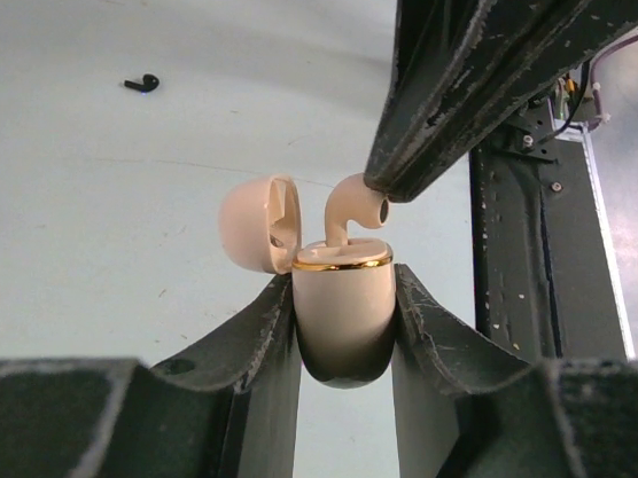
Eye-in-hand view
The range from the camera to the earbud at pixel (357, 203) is 13.5cm.
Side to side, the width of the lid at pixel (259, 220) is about 1.8cm.
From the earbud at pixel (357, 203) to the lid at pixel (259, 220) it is 4.0cm.
